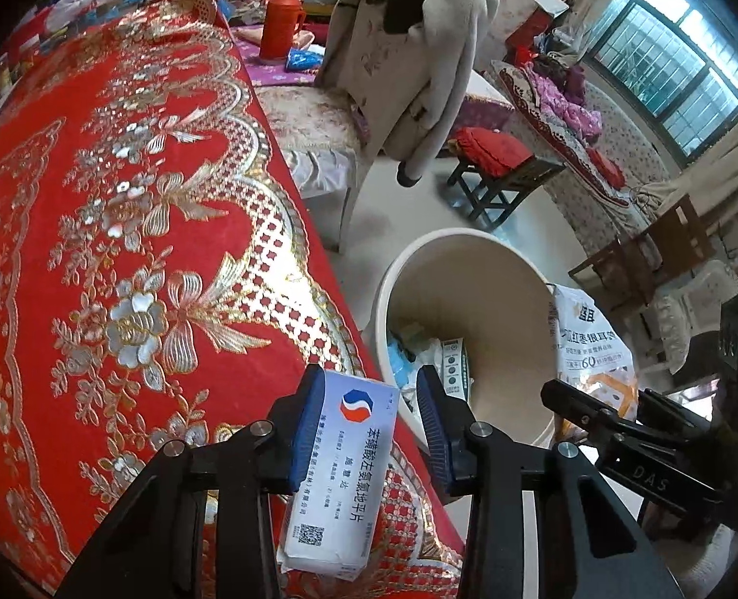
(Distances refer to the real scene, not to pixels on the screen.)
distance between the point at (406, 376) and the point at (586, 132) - 244.9 cm
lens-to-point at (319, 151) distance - 65.0 cm
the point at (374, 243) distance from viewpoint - 116.5 cm
